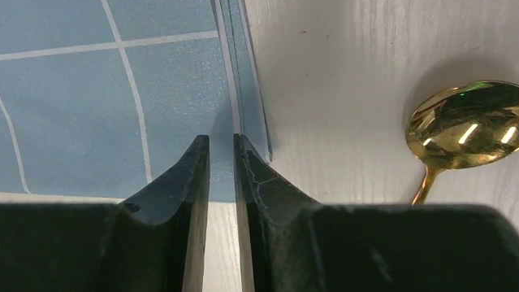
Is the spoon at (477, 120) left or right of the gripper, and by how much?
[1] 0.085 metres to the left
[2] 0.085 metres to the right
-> [2]
